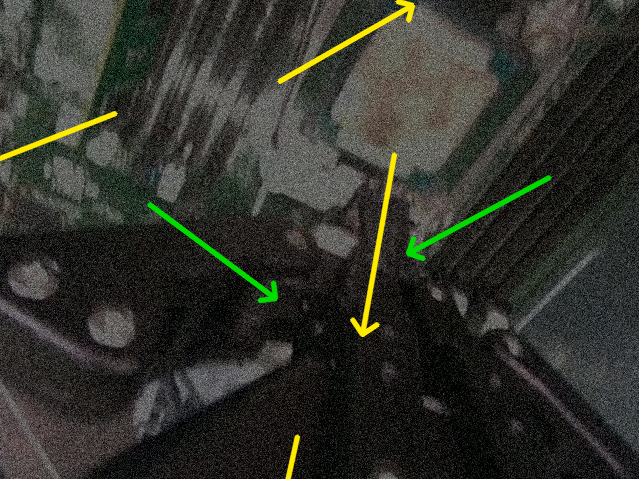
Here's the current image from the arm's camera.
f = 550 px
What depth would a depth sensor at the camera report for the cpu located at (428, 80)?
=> ~17.1 cm
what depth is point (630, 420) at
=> ~15.9 cm
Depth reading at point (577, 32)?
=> ~16.7 cm
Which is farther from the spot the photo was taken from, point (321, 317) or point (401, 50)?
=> point (401, 50)
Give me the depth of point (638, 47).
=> ~16.9 cm
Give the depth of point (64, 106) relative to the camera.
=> ~19.0 cm
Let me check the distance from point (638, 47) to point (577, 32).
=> ~2.1 cm
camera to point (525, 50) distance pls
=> ~16.9 cm
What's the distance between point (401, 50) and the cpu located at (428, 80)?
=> ~1.3 cm
